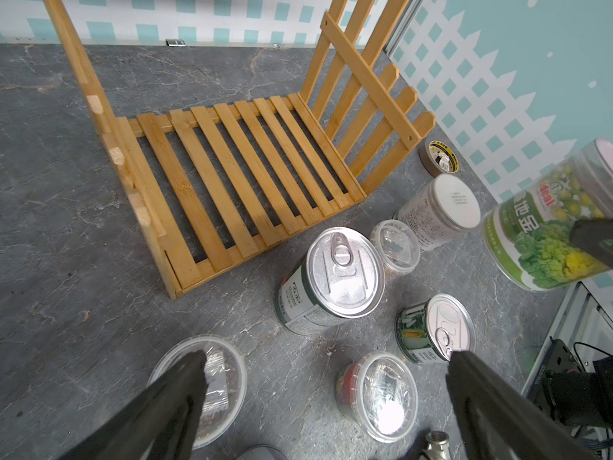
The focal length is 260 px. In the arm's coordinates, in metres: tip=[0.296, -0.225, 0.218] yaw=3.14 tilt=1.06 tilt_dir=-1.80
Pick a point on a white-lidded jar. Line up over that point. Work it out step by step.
White-lidded jar: pixel (442, 211)
Going straight down, the gripper lands at: (248, 381)
Error right in the picture ≈ 0.214 m
Error up in the picture ≈ 0.183 m
Picture right, in the arm's axes = (cos(yaw), sin(yaw)) = (cos(3.14), sin(3.14)) = (-1.000, 0.002)
Picture up, in the arm's axes = (-sin(yaw), cos(yaw)) = (-0.002, -1.000)
Move = error right × picture right + error up × picture up = 0.214 × (-1.000, 0.002) + 0.183 × (-0.002, -1.000) = (-0.214, -0.183) m
Goal = tip + move = (0.296, -0.225) + (-0.214, -0.183) = (0.082, -0.408) m
Length of the move = √((-0.214)² + (-0.183)²) = 0.282 m
Lined up before the move (within 0.02 m)? 0.282 ≥ 0.02, so no
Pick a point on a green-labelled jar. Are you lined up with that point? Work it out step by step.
Green-labelled jar: pixel (541, 238)
Going straight down, the gripper lands at: (248, 381)
Error right in the picture ≈ 0.191 m
Error up in the picture ≈ 0.090 m
Picture right, in the arm's axes = (cos(yaw), sin(yaw)) = (cos(3.14), sin(3.14)) = (-1.000, 0.002)
Picture up, in the arm's axes = (-sin(yaw), cos(yaw)) = (-0.002, -1.000)
Move = error right × picture right + error up × picture up = 0.191 × (-1.000, 0.002) + 0.090 × (-0.002, -1.000) = (-0.191, -0.090) m
Goal = tip + move = (0.296, -0.225) + (-0.191, -0.090) = (0.105, -0.315) m
Length of the move = √((-0.191)² + (-0.090)²) = 0.211 m
Lined up (within 0.02 m)? 0.211 ≥ 0.02, so no
